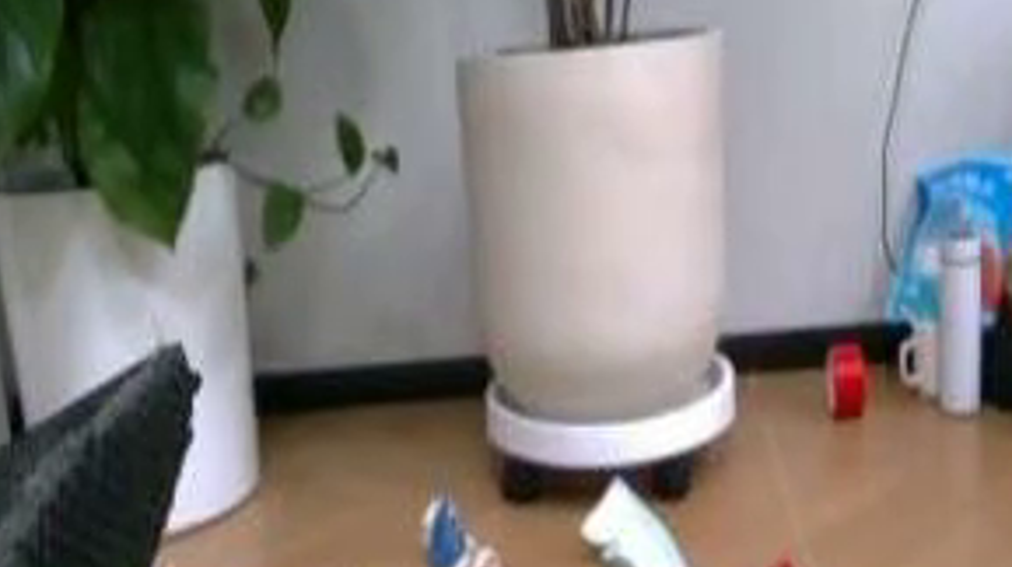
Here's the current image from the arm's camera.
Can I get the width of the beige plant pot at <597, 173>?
36.4 cm
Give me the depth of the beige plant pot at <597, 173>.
155.9 cm
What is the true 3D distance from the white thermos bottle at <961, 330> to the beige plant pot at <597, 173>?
68.8 cm
